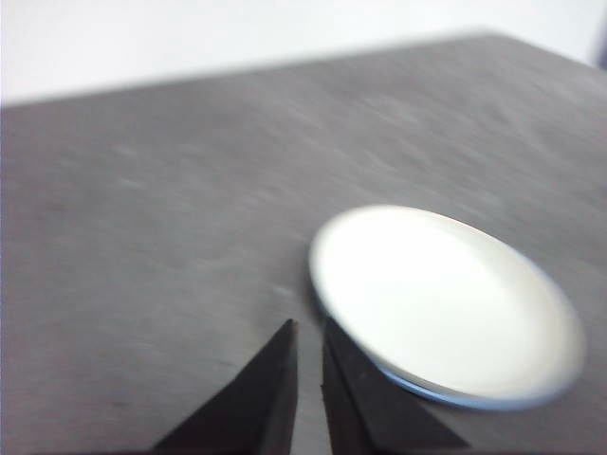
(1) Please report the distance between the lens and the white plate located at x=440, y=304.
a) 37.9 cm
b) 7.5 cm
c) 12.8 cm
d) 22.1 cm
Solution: a)
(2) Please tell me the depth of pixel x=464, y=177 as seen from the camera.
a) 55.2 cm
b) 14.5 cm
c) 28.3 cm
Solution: a)
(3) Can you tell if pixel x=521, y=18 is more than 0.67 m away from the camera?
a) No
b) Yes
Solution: b)
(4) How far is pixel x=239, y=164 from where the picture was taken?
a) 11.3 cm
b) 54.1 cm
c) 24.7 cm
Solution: b)
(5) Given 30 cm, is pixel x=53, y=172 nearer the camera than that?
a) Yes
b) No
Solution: b)
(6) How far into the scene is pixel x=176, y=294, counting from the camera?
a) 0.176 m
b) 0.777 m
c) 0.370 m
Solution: c)
